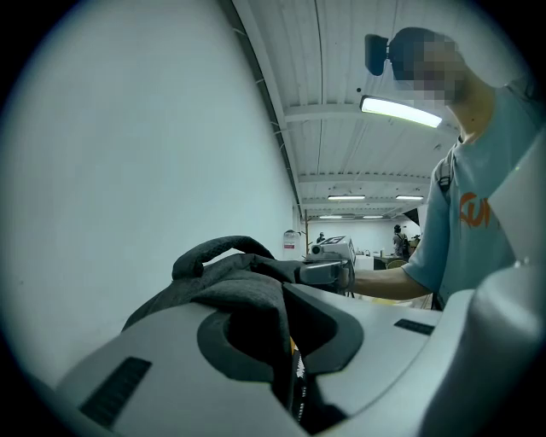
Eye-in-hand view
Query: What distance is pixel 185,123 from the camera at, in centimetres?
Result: Its depth is about 36.7 cm.
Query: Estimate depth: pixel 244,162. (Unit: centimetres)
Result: Looks like 85.2 cm.
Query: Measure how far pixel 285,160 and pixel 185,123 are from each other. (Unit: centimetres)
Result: 246.9 cm or so.
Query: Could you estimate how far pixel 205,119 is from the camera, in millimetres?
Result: Maybe 461 mm.
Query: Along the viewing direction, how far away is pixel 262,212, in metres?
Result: It's 1.181 m away.
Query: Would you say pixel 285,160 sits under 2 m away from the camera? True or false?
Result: false
